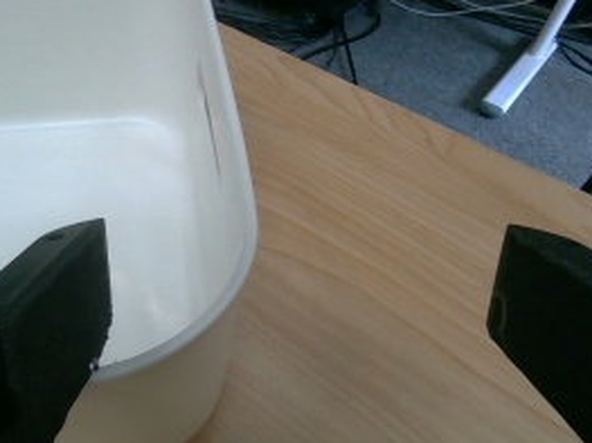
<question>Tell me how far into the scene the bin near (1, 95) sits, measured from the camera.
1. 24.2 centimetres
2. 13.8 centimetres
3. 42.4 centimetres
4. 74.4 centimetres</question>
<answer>1</answer>
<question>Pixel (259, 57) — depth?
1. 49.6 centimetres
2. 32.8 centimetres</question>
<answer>2</answer>
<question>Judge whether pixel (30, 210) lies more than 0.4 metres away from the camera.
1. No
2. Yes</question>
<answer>1</answer>
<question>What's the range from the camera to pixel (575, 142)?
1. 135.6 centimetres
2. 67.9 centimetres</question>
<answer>1</answer>
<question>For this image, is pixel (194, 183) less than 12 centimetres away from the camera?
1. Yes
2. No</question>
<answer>2</answer>
